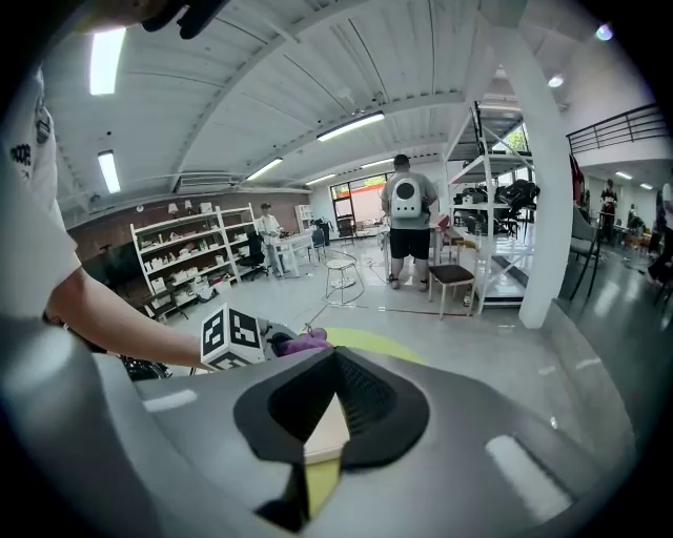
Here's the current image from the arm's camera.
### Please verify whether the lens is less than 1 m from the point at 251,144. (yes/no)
No.

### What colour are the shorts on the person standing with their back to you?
The shorts are black.

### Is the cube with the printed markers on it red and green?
No, it's black and white.

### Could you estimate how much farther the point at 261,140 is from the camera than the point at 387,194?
About 0.60 m.

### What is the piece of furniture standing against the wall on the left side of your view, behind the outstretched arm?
A white shelving unit

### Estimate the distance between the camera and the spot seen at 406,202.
About 1.49 m.

